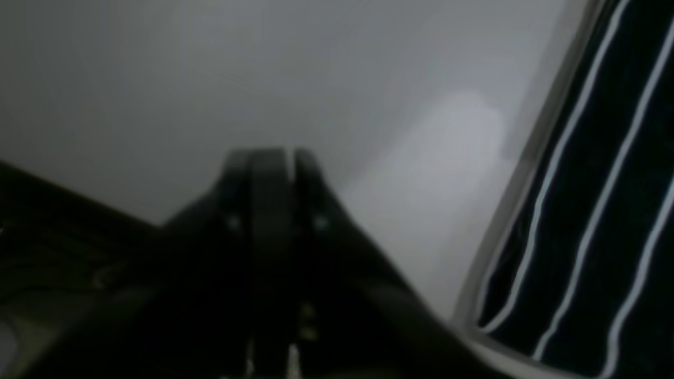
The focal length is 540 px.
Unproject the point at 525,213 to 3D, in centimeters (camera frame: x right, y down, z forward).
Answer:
(7.2, 1.0, 22.0)

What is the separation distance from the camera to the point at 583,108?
8.92 inches

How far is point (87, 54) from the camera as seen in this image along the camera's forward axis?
0.655 ft

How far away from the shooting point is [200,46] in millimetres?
207

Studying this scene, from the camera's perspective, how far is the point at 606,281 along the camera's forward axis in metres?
0.22

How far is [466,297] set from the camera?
0.21m

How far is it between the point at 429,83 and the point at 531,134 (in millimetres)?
45

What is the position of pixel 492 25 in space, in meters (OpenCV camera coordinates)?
(0.060, -0.064, 0.225)

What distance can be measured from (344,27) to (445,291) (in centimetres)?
11.0

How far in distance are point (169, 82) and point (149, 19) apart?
0.03 m

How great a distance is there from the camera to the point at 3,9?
0.643 feet

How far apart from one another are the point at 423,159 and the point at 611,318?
3.72 inches

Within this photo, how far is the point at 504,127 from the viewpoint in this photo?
0.22 metres

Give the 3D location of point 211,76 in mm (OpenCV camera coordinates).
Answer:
(-49, -44, 206)

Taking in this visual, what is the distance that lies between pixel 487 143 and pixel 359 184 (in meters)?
0.05

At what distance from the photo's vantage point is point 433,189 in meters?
0.22

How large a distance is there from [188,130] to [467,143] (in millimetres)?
108

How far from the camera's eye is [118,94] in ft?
0.66
